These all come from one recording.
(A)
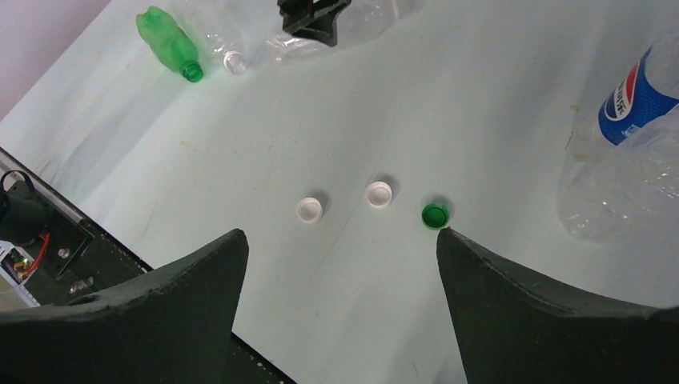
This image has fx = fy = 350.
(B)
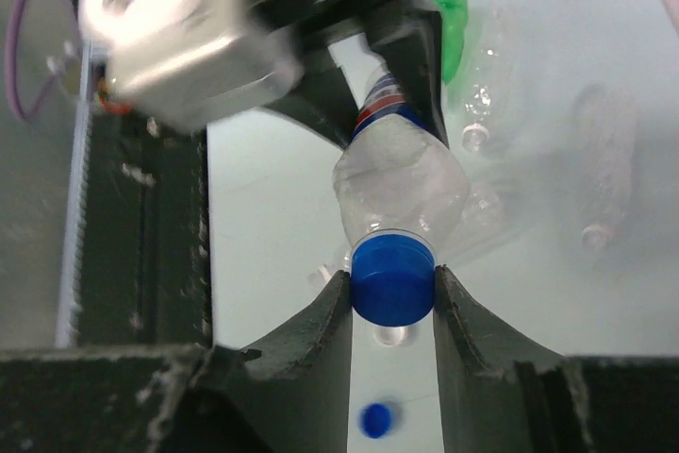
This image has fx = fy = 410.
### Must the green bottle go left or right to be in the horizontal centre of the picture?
left

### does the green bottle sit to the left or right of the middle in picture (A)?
left

